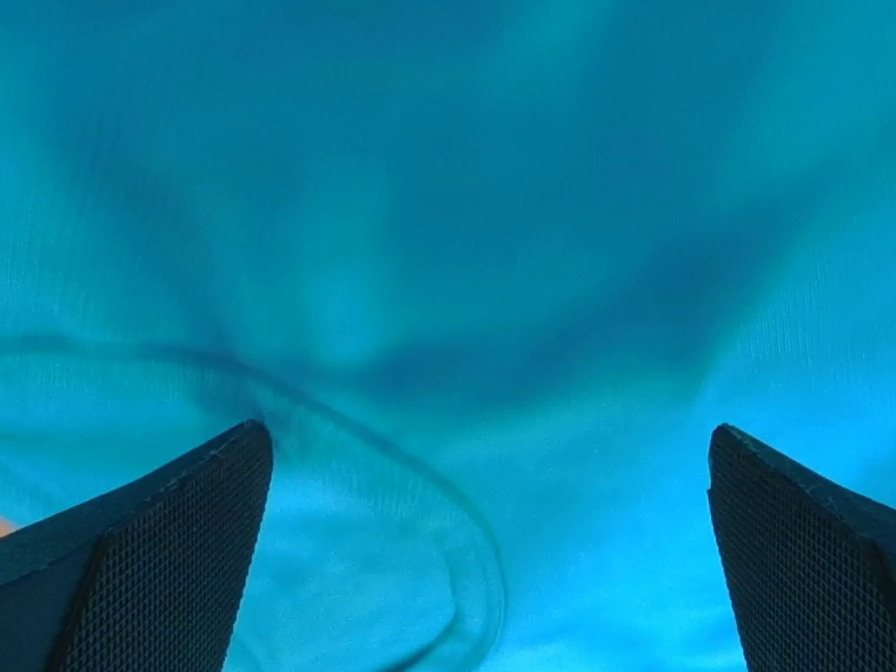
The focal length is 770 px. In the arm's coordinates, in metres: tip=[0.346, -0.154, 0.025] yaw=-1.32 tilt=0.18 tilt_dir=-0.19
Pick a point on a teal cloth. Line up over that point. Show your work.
Teal cloth: at (504, 191)
Where the gripper would land: (482, 388)
Error right in the picture ≈ 0.004 m
Error up in the picture ≈ 0.047 m
Picture right, in the arm's axes = (cos(yaw), sin(yaw)) = (cos(-1.32), sin(-1.32)) = (0.248, -0.969)
Picture up, in the arm's axes = (-sin(yaw), cos(yaw)) = (0.969, 0.248)
Move = error right × picture right + error up × picture up = 0.004 × (0.248, -0.969) + 0.047 × (0.969, 0.248) = (0.047, 0.008) m
Goal = tip + move = (0.346, -0.154) + (0.047, 0.008) = (0.393, -0.146) m
Distance to move = √(0.047² + 0.008²) = 0.048 m
Already lined up (within 0.02 m)? 0.048 ≥ 0.02, so no
